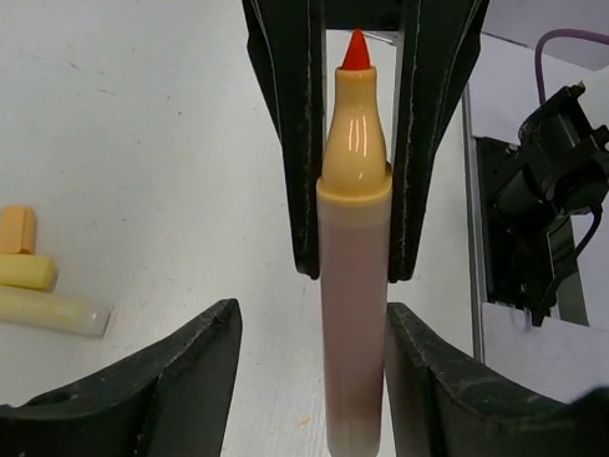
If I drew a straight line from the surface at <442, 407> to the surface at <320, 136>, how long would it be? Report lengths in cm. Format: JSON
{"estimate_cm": 5.4}
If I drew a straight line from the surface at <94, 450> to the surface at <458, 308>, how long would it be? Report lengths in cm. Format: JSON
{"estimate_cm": 41.0}
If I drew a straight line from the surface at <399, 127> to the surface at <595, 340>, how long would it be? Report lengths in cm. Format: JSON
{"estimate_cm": 46.0}
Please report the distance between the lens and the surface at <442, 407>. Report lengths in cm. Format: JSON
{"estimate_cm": 7.1}
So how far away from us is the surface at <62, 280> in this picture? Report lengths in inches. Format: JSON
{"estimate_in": 14.6}
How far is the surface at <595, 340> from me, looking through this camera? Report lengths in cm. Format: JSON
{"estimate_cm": 45.0}
